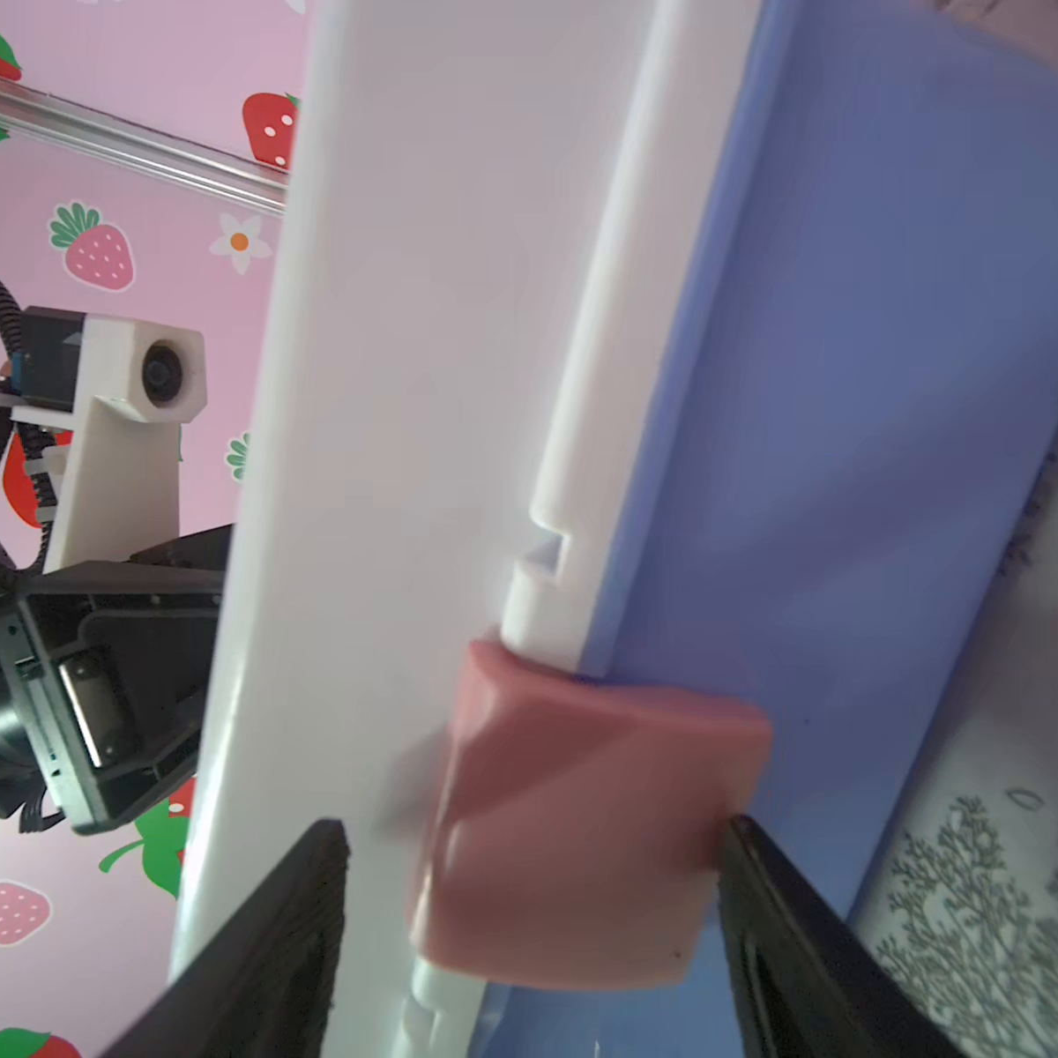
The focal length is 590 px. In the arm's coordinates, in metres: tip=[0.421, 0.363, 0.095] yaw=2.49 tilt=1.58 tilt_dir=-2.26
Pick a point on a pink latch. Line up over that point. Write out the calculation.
Pink latch: at (576, 825)
Spot straight below the gripper: (526, 854)
Offset right in the picture: about 0.013 m
Offset up in the picture: about -0.004 m
Picture right, in the arm's axes = (cos(yaw), sin(yaw)) = (cos(2.49), sin(2.49)) = (-0.795, 0.606)
Picture up, in the arm's axes = (-sin(yaw), cos(yaw)) = (-0.606, -0.795)
Move = offset right * picture right + offset up * picture up = 0.013 * (-0.795, 0.606) + (-0.004) * (-0.606, -0.795) = (-0.008, 0.011) m
New position = tip + move = (0.421, 0.363) + (-0.008, 0.011) = (0.413, 0.374) m
Length of the move = sqrt((-0.008)^2 + 0.011^2) = 0.014 m
Lined up before moving (within 0.02 m)? 0.014 < 0.02, so yes
